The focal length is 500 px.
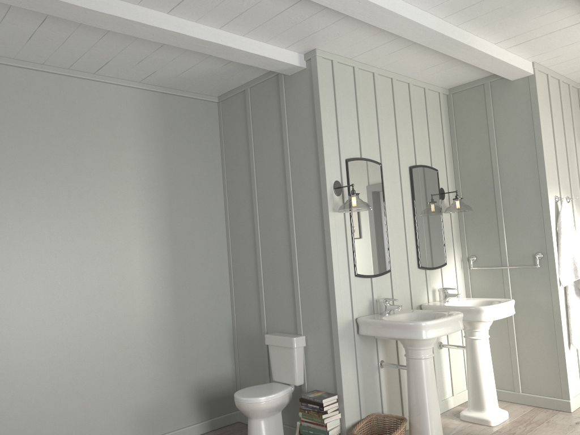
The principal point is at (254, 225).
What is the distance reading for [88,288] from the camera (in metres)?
3.49

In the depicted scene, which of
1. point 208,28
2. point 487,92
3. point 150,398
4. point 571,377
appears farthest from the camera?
point 487,92

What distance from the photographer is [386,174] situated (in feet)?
12.7

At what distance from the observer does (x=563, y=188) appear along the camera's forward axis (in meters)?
4.23

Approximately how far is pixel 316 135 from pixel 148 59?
4.18 feet

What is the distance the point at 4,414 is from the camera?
309cm

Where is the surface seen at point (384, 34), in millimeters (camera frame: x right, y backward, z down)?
(862, -3332, -1268)

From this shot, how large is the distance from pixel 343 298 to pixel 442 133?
2020 millimetres

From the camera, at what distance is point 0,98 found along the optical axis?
324cm

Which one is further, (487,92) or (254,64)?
(487,92)

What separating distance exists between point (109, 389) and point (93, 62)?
2282mm

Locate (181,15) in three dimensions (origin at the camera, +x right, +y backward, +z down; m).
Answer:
(-0.42, -2.87, -1.21)

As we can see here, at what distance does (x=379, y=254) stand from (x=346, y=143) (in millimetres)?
858

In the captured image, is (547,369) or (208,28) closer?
(208,28)

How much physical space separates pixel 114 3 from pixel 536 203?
3476 mm

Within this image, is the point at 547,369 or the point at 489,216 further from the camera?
the point at 489,216

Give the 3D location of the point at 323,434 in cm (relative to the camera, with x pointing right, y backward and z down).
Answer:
(45, -325, 136)

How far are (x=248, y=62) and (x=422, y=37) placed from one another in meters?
1.13

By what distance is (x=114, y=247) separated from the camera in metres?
3.64

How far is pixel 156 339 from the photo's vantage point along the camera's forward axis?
3.79 metres

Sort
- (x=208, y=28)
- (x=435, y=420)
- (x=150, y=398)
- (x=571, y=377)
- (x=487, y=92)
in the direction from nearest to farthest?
(x=208, y=28) → (x=435, y=420) → (x=150, y=398) → (x=571, y=377) → (x=487, y=92)

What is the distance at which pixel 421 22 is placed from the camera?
2.99 metres

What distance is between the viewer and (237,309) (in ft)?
13.8
